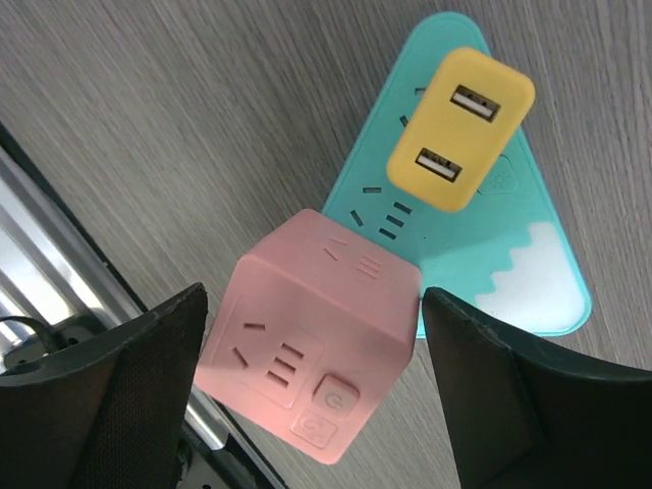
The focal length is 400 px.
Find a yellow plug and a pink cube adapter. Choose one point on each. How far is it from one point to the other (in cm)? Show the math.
Yellow plug: pixel (476, 102), depth ≈ 10.6 cm
Pink cube adapter: pixel (311, 341), depth ≈ 12.0 cm
Gap across the image ≈ 8.1 cm
Depth gap = 12.0 - 10.6 = 1.4 cm
Total distance = √(gap across the image² + depth gap²) = √(8.1² + 1.4²) = 8.2 cm
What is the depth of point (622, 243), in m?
0.197
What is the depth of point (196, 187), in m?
0.197
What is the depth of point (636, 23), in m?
0.159
